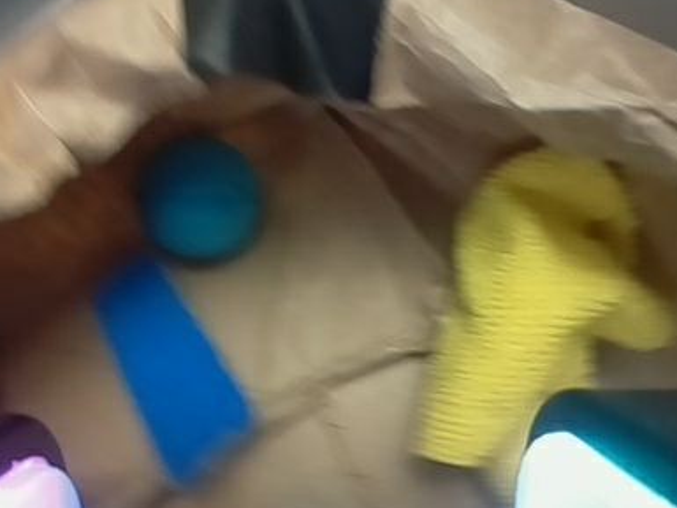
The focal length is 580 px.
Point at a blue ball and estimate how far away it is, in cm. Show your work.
Location: (203, 199)
Endpoints: (201, 137), (201, 264)
Size in the image = 264 - 137 = 127 px
Real size ~ 4.0 cm
Distance from the camera = focal length * real size / size in the image = 580 * 4.0 / 127 = 18.3 cm
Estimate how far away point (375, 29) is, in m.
0.100
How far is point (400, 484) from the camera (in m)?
0.165
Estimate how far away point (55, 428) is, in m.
0.188
